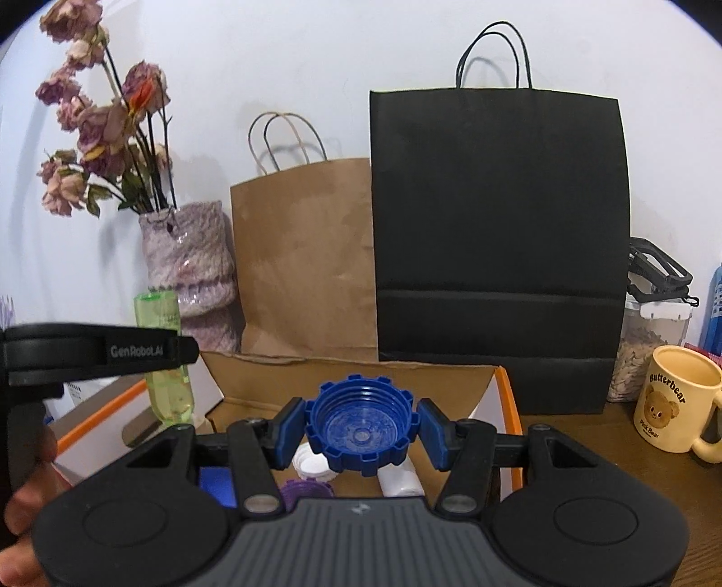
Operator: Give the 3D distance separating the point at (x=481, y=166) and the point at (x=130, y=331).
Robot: 11.4 inches
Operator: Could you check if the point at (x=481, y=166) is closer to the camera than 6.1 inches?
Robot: no
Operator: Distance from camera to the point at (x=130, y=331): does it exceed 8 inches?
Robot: no
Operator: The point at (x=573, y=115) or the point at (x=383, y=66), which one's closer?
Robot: the point at (x=573, y=115)
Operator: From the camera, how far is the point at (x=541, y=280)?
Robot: 10.8 inches
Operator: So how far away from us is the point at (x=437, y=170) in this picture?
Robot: 10.8 inches
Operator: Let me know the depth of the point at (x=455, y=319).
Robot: 12.3 inches
